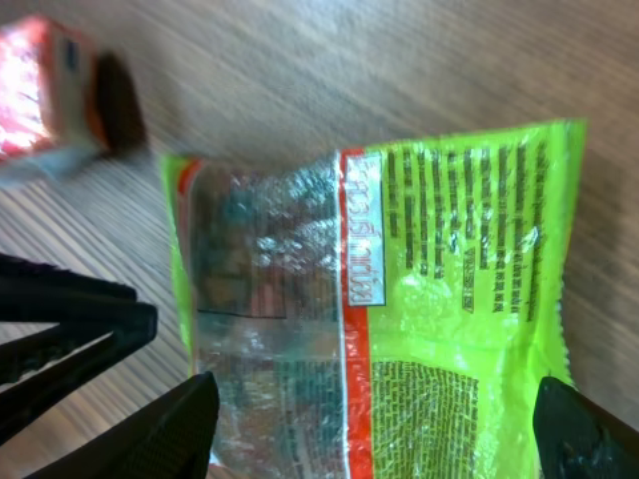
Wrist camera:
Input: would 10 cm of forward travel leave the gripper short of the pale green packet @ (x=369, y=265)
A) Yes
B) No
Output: B
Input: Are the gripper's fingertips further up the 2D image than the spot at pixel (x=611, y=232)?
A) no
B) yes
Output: A
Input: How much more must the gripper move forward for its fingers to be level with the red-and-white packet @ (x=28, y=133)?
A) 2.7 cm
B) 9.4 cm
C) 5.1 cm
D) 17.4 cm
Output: B
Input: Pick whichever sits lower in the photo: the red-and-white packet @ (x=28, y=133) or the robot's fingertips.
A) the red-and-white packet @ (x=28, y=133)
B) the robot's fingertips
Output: B
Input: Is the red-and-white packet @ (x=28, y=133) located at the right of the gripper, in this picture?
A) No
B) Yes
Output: A
